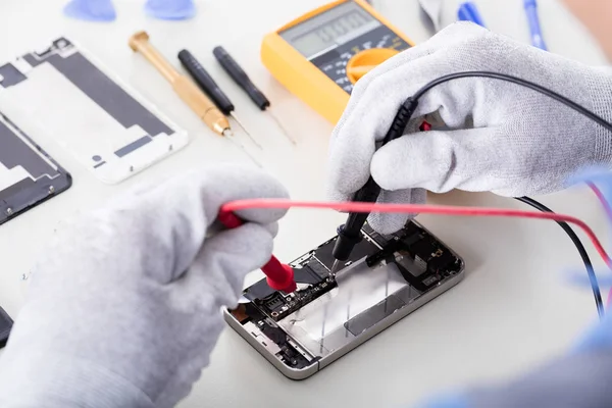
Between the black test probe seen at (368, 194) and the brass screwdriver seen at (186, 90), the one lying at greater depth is the brass screwdriver.
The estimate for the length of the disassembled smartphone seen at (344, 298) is 119 mm.
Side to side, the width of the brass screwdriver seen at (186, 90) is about 12 mm.
